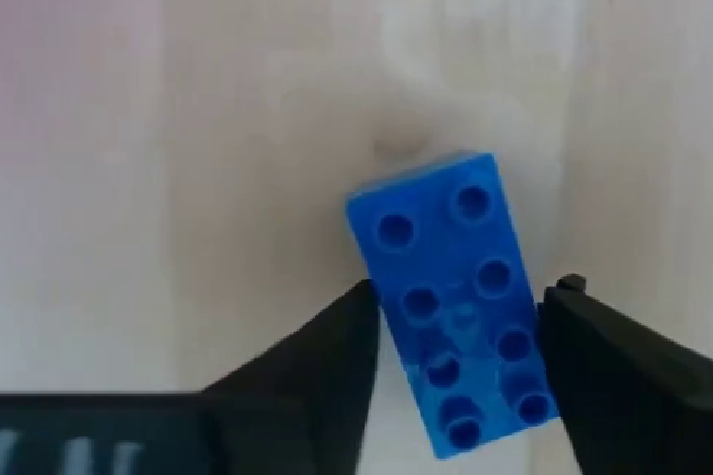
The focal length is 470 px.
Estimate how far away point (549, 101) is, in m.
0.110
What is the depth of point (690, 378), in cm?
6.1
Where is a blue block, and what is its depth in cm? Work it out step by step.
Pixel: (430, 223)
Edges: (415, 171), (508, 434)
Span in the image = sqrt((508 - 415)^2 + (434 - 171)^2) = 279 px
Real span ≈ 6.0 cm
Distance = focal length * real span / span in the image = 470 * 6.0 / 279 = 10.1 cm
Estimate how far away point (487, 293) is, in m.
0.094
